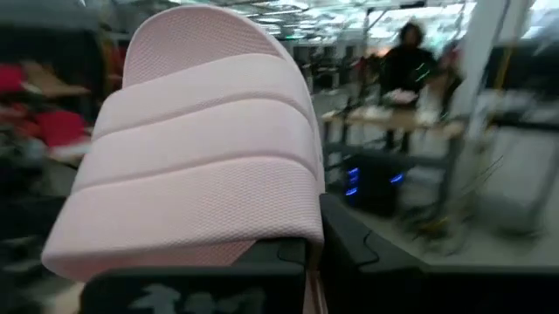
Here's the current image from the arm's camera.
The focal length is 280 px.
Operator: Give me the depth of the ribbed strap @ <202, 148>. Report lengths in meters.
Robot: About 0.094 meters from the camera.
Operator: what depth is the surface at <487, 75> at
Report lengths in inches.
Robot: Maybe 86.1 inches.
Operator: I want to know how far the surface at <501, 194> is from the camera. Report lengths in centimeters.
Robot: It's 271.4 centimeters away.
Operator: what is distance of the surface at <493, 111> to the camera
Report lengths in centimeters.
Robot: I'd estimate 225.3 centimeters.
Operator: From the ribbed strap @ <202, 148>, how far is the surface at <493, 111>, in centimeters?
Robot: 280.4 centimeters or so.
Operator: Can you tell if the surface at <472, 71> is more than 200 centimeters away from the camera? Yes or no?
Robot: yes
